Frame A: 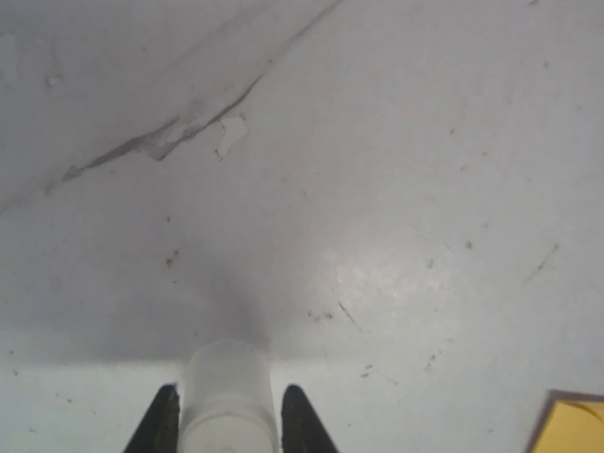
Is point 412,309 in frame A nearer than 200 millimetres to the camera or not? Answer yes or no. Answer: Yes
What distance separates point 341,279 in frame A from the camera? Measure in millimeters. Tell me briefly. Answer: Roughly 109 millimetres.
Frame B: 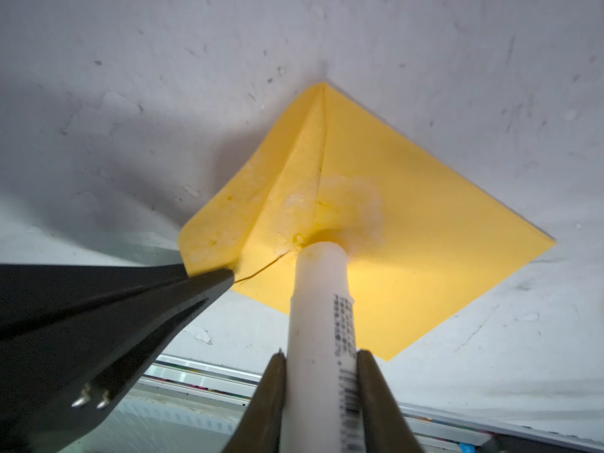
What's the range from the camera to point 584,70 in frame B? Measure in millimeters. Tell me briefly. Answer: The camera is 67 millimetres from point 584,70 in frame B.
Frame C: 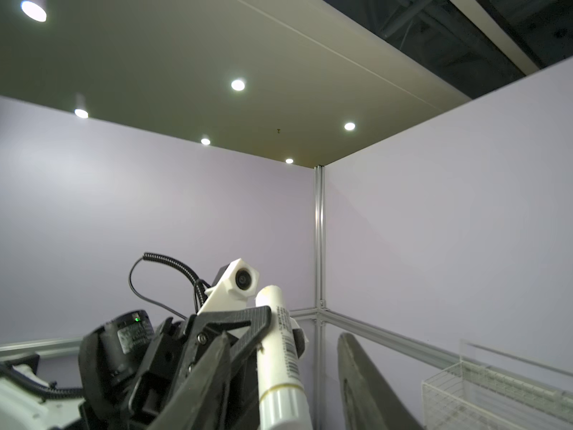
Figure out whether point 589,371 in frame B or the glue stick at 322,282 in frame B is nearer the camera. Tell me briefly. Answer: The glue stick at 322,282 in frame B is nearer.
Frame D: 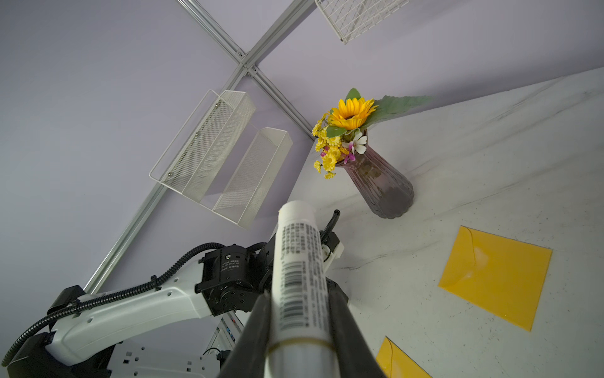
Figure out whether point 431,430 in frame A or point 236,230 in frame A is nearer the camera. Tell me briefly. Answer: That's point 236,230 in frame A.
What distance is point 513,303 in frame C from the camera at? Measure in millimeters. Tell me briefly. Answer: Close to 475 millimetres.
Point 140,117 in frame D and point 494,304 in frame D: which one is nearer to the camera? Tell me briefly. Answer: Point 494,304 in frame D, it seems.
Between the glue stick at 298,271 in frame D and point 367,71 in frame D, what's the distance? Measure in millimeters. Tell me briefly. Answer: That's roughly 637 millimetres.
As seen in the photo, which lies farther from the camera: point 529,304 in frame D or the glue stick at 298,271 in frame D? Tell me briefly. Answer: Point 529,304 in frame D is deeper.
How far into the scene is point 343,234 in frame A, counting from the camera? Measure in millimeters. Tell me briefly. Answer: Roughly 104 millimetres from the viewpoint.
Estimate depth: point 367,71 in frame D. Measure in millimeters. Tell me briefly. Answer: It's roughly 597 millimetres from the lens.
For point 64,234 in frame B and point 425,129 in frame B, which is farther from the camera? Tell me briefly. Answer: Point 64,234 in frame B lies farther out.
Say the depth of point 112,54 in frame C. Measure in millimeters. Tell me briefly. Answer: Its depth is about 1890 millimetres.
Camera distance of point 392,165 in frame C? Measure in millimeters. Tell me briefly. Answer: The camera is 722 millimetres from point 392,165 in frame C.
